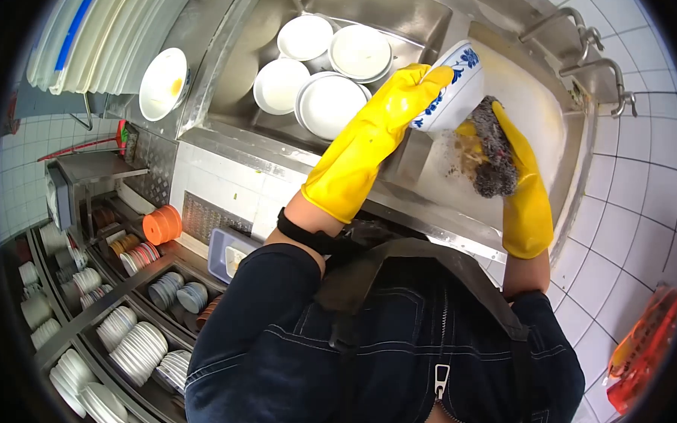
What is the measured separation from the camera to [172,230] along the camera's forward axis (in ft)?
4.752

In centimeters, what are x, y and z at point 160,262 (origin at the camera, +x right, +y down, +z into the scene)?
(-133.1, 39.8, 131.6)

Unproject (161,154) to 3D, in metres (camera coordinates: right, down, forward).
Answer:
(-1.445, -0.435, 1.428)

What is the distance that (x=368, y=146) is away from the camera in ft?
0.881

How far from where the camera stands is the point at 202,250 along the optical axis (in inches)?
62.51

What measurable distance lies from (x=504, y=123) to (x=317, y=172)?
28.3cm

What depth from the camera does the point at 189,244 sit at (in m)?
1.582

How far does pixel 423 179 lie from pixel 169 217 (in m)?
1.784

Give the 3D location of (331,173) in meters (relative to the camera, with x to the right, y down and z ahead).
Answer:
(-0.008, -0.043, 0.263)

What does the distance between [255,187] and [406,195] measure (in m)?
1.133

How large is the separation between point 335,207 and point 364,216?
0.252 metres

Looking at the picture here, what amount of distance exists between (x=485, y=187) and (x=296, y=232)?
0.285 metres

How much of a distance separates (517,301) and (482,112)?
1.021 ft

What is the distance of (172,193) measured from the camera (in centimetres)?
150.5

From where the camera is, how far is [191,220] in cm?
154.6

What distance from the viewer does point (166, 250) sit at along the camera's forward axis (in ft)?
4.991

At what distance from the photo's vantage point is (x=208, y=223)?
1.516m

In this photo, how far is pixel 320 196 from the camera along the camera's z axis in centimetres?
26.7
